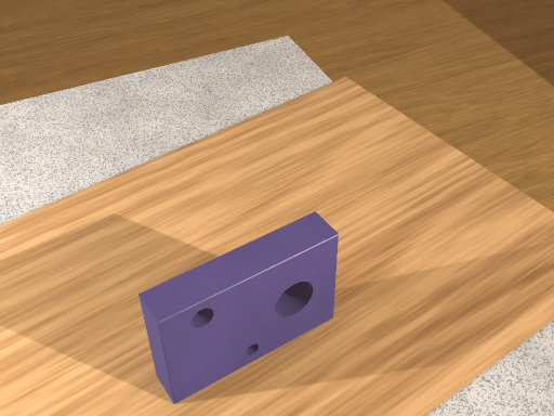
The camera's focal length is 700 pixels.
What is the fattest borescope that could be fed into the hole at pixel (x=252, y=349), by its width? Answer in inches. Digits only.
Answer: 0.4
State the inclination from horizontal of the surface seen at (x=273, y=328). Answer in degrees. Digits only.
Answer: 90
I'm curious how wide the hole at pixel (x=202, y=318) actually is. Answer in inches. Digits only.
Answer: 0.5
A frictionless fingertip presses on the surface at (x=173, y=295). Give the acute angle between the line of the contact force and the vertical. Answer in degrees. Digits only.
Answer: 0
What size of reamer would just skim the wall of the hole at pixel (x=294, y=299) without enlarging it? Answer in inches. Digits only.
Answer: 1.1
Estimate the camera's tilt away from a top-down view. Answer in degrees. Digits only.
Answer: 48
